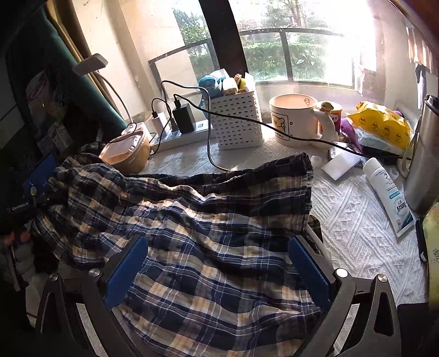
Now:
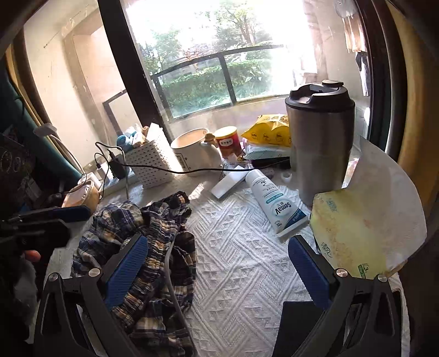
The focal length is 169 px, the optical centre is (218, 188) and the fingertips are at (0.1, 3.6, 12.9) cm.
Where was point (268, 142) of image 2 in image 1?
[374, 132]
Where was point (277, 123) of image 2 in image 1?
[388, 116]
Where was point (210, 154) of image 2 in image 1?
[325, 126]
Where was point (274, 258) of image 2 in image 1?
[394, 259]
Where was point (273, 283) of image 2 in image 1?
[392, 285]
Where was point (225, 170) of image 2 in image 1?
[341, 149]
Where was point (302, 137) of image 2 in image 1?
[433, 142]
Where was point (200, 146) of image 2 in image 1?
[313, 113]
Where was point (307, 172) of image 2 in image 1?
[426, 177]
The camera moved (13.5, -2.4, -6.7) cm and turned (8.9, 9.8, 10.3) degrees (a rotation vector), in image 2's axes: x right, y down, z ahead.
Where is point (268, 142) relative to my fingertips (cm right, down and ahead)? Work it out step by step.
Same point in image 1: (374, 132)
Lens distortion: too large to triangulate
Depth by eye ≈ 33.0 cm
Right of the camera ≈ 10.3 cm
Down from the camera ≈ -9.5 cm
From the fingertips = (right, down, depth) − fingertips = (10.3, -9.5, 33.0) − (0.1, 3.6, 12.9) = (10.2, -13.1, 20.1) cm
Would closing now pinch that exact spot? no
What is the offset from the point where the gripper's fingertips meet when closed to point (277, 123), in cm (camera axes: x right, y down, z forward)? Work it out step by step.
Same point in image 1: (388, 116)
Lens distortion: too large to triangulate
Depth by eye ≈ 30.3 cm
Right of the camera ≈ 11.8 cm
Down from the camera ≈ -12.8 cm
From the fingertips = (right, down, depth) − fingertips = (11.8, -12.8, 30.3) − (0.1, 3.6, 12.9) = (11.7, -16.4, 17.4) cm
Would closing now pinch that exact spot? no
